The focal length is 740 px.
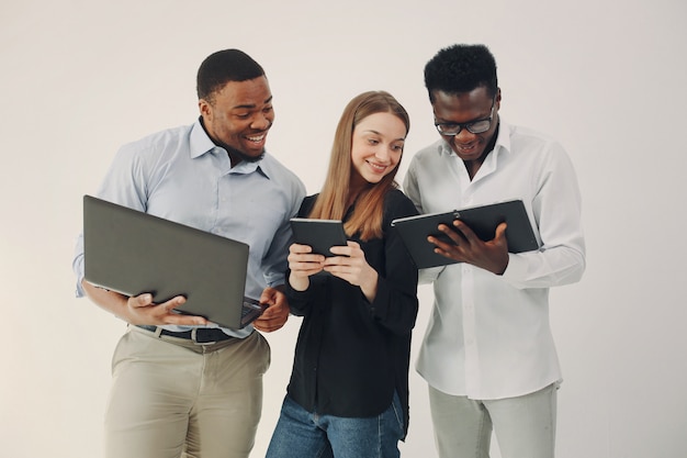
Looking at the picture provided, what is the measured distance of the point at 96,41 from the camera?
13.9ft

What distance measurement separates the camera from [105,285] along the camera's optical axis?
2.08m

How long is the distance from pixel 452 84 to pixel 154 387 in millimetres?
1270

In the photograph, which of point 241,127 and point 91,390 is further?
point 91,390

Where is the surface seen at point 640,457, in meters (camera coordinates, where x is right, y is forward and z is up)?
(1.50, 3.74, -1.15)

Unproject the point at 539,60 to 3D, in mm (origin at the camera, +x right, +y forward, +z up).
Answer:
(1011, 3814, 867)

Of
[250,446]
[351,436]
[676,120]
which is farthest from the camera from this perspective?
[676,120]

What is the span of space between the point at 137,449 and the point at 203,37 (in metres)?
2.64

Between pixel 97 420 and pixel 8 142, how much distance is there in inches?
67.5

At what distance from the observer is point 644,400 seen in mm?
3799

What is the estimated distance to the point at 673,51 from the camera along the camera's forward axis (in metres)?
3.68

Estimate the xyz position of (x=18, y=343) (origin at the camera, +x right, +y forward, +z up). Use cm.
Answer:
(-194, 441, -68)

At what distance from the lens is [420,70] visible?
394 cm

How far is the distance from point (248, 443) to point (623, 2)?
111 inches

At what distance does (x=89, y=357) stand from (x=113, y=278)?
8.22 feet

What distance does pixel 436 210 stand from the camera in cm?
229

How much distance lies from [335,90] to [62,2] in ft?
5.48

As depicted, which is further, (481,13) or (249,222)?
(481,13)

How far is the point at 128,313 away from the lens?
2139 mm

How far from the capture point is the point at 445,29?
394 centimetres

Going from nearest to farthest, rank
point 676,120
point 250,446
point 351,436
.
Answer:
1. point 351,436
2. point 250,446
3. point 676,120

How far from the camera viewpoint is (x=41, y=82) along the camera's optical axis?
14.1 ft

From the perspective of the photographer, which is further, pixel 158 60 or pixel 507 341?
pixel 158 60
